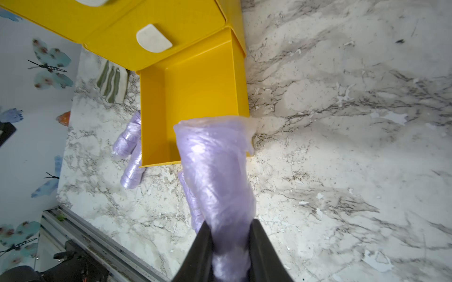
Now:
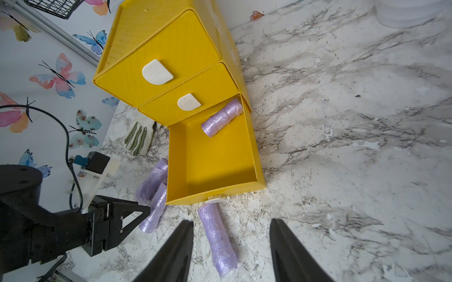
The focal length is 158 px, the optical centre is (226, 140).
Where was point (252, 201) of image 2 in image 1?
hidden
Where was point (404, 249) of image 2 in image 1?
[394, 239]
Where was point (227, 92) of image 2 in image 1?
[210, 24]
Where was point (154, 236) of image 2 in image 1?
[138, 190]
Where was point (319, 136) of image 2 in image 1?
[329, 99]
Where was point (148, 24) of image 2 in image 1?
out of view
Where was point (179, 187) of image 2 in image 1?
[158, 147]
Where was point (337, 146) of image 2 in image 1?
[350, 114]
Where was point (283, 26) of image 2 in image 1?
out of view
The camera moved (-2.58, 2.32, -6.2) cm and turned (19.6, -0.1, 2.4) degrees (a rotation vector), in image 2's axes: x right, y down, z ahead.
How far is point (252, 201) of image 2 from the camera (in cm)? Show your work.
Match in image 1: hidden, so can't triangulate
Estimated depth ≈ 29.2 cm
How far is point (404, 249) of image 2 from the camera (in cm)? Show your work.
Match in image 1: (394, 239)
Lens distortion: small, but non-square pixels can throw off triangulation
Estimated depth ≈ 19.3 cm
